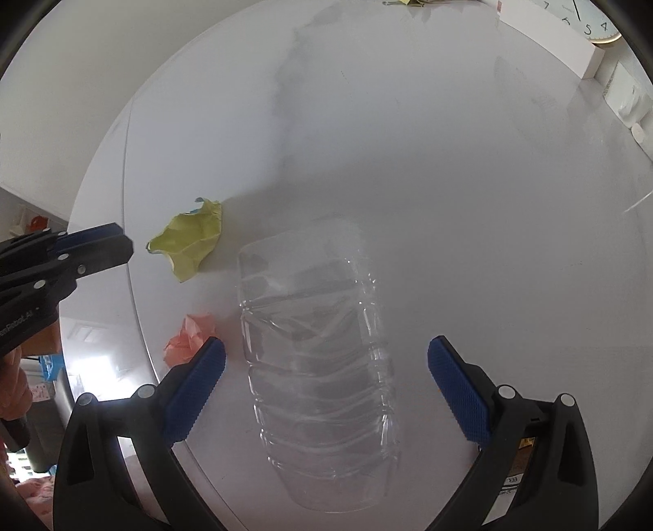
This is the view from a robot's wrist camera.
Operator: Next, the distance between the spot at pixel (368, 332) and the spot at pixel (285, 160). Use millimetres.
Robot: 131 mm
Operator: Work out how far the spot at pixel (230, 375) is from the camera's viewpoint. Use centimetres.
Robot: 14.1 cm
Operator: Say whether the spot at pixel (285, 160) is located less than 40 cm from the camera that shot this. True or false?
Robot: true
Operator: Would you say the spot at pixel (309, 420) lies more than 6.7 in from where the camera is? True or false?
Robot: false
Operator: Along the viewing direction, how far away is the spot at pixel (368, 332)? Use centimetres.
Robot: 13.2 cm
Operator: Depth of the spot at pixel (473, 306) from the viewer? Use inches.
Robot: 4.8 in
